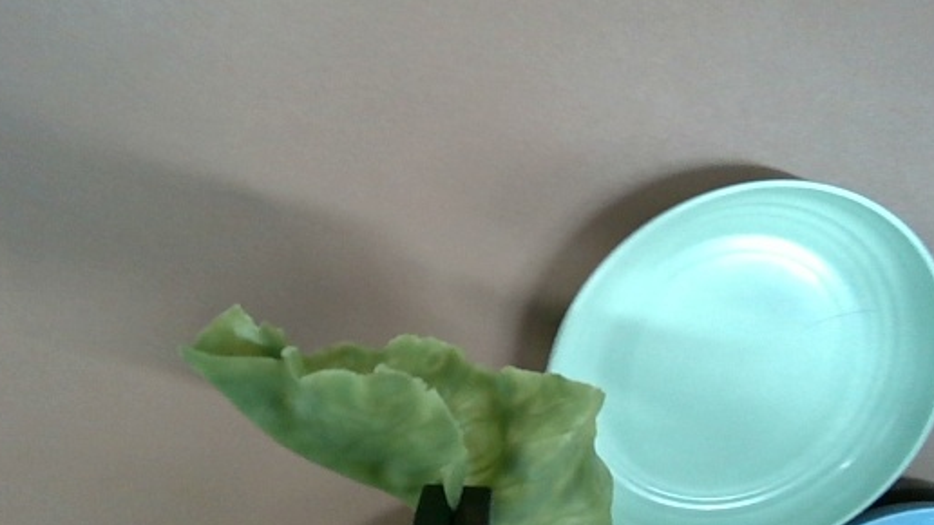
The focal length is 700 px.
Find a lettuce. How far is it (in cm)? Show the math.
Position in the image: (404, 415)
Edge pixels: (378, 488), (457, 347)
Size in pixels = sqrt((457 - 378)^2 + (488 - 347)^2) = 162 px
True size ≈ 3.8 cm
Depth = focal length * true size / size in pixels = 700 * 3.8 / 162 = 16.4 cm
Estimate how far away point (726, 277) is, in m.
0.328
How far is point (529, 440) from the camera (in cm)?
16.4
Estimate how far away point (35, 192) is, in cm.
29.2
